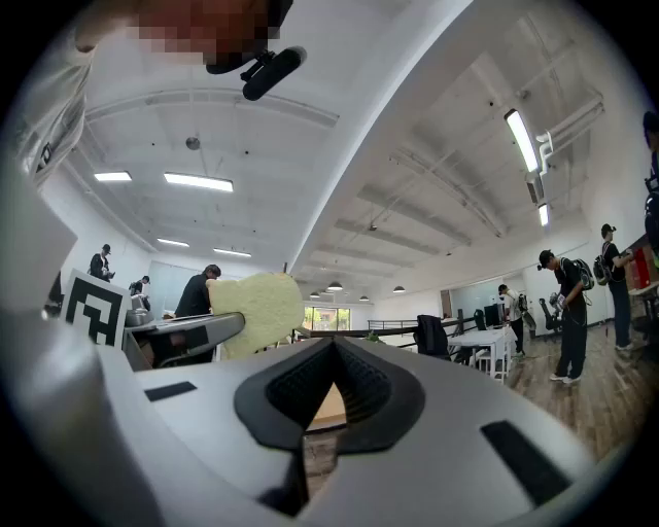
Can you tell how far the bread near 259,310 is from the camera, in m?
0.186 meters
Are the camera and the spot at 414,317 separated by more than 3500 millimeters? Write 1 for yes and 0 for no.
1
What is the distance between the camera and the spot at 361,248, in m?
5.722 meters
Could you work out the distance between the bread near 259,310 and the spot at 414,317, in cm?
746.5 centimeters
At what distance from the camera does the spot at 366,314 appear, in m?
7.181 meters
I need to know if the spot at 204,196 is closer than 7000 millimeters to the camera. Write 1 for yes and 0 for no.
1
